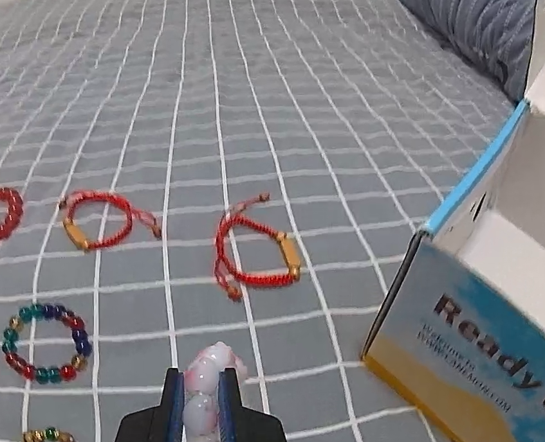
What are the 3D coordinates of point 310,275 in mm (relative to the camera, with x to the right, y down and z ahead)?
(26, 37, 271)

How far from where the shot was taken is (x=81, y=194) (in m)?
0.311

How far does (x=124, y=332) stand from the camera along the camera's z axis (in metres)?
0.226

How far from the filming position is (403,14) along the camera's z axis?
86.4 centimetres

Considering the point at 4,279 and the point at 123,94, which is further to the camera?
the point at 123,94

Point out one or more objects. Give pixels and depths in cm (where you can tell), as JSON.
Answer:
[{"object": "pink bracelet", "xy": [204, 413]}, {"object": "open box", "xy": [516, 380], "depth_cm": 14.6}]

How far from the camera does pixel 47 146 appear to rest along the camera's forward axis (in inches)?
15.31

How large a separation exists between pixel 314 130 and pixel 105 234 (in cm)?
25.3

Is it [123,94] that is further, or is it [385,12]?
[385,12]

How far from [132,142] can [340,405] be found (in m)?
0.324

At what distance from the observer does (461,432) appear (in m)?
0.190

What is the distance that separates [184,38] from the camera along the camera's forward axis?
26.46 inches

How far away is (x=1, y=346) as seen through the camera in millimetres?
208

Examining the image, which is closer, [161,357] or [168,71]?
[161,357]

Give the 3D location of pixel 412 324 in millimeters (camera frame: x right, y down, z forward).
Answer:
(72, 49, 186)

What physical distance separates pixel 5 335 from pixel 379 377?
248 millimetres

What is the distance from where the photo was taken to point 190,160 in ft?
1.207

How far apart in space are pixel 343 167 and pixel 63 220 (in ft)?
0.842
